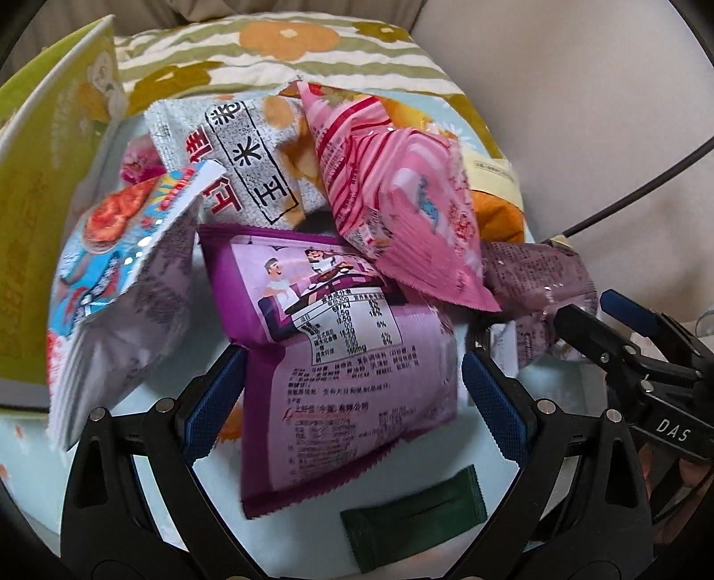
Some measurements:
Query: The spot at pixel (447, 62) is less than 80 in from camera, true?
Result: yep
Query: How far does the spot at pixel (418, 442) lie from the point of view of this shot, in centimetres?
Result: 14.6 cm
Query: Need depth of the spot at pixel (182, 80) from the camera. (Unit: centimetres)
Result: 41.0 cm
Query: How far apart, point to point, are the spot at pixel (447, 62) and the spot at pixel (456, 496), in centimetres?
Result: 119.9 cm
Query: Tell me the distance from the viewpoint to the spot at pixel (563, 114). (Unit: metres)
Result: 0.463 m
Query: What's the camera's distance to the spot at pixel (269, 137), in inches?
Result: 4.5 in
